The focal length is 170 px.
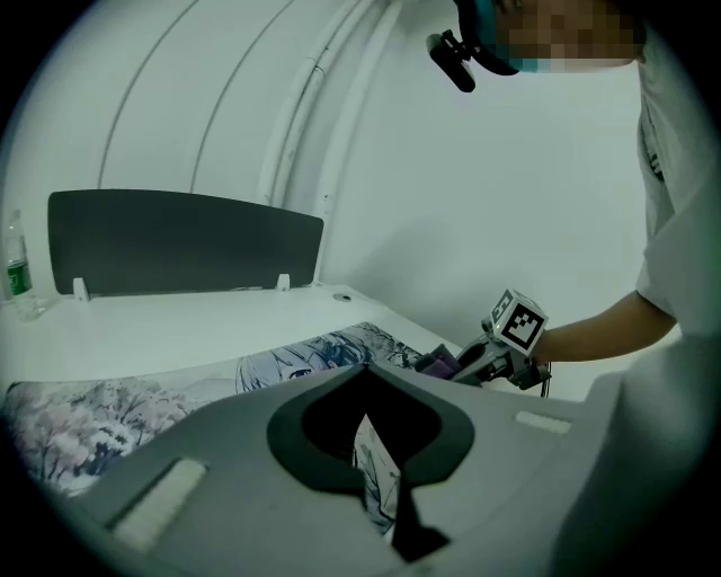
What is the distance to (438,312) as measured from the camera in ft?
1.808

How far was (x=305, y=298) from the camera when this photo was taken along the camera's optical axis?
52.9 centimetres

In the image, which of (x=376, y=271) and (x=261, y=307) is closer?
(x=261, y=307)

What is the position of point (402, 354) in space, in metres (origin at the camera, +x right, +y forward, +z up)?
(0.089, 0.365, -0.160)

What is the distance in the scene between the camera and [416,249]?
22.63 inches

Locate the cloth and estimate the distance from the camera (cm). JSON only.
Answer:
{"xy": [439, 362], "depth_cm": 27.5}

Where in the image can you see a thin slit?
[377,473]

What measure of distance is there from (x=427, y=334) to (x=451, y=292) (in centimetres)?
15.9

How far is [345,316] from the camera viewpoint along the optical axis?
1.571 feet

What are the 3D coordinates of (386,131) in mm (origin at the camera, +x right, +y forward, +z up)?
(98, 568, 643)

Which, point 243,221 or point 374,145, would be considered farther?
point 374,145

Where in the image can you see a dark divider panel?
(186, 243)

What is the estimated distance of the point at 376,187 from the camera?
2.078ft

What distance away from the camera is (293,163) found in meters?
0.499

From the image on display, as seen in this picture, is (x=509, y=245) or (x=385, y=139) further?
(x=385, y=139)

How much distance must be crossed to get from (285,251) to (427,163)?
56.9cm

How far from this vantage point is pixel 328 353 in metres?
0.312

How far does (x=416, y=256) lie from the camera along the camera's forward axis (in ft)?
1.894

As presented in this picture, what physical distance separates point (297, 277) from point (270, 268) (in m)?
0.101

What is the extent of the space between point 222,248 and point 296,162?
0.391 meters
